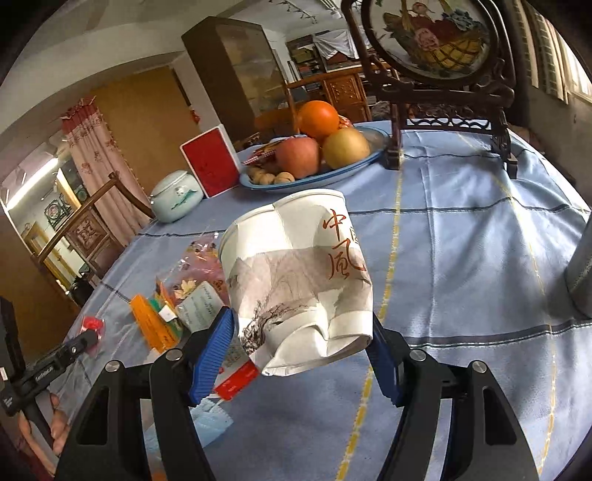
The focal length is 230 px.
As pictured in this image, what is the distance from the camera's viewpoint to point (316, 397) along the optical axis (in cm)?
13.4

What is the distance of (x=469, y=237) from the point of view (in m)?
0.181

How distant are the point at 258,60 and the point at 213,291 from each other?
3015mm

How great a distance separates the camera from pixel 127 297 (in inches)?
12.16

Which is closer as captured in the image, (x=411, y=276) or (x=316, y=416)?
(x=316, y=416)

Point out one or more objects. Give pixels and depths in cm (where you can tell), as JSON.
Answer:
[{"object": "crumpled white paper cup", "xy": [299, 281], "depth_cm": 10.4}, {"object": "metal cylinder", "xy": [582, 273]}, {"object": "blue face mask", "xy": [210, 423], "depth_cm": 11.7}]

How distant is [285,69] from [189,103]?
225.4cm

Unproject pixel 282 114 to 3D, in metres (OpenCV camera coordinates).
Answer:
(-0.098, -0.901, 1.292)

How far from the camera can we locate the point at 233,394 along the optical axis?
0.141 m

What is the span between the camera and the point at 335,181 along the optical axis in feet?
1.094

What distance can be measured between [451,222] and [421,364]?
196 millimetres

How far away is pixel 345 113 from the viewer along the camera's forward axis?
36.41 inches

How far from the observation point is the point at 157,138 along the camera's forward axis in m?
1.669

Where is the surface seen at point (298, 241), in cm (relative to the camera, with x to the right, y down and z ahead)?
(0.0, -0.5, 11.0)

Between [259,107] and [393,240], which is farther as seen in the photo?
[259,107]

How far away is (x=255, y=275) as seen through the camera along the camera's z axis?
0.108 m

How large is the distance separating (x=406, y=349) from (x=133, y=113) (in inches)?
93.78

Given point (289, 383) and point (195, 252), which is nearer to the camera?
point (289, 383)
